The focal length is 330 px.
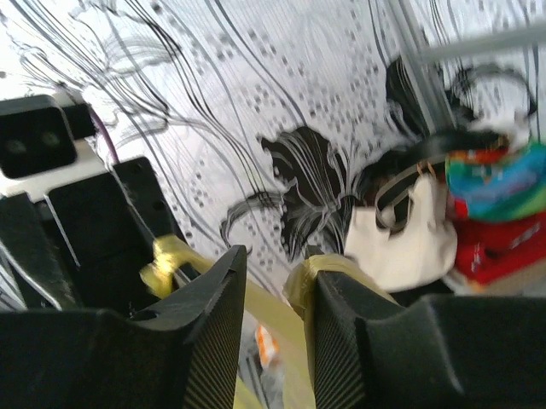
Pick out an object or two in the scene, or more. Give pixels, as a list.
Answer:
- strip [266, 308]

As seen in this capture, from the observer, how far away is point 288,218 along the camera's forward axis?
0.819m

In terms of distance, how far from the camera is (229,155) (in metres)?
0.729

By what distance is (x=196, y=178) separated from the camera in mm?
723

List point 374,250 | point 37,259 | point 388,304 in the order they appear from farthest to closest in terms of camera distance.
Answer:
point 374,250
point 37,259
point 388,304

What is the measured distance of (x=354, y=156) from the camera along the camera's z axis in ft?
2.680

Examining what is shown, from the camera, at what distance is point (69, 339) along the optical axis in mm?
32

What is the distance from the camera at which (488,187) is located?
613mm

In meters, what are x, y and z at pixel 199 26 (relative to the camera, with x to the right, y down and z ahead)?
(-0.145, -0.352, 0.634)

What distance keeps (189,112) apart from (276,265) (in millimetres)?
423

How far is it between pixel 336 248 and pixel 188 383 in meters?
0.845

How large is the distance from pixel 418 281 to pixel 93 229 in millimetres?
594

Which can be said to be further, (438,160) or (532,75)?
(438,160)

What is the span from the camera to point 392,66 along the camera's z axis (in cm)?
77.1

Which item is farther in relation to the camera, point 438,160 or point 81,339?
point 438,160

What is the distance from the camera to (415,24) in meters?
0.710

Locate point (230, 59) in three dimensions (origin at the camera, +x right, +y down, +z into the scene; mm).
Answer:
(-88, -303, 667)

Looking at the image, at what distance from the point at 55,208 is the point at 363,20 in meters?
0.741
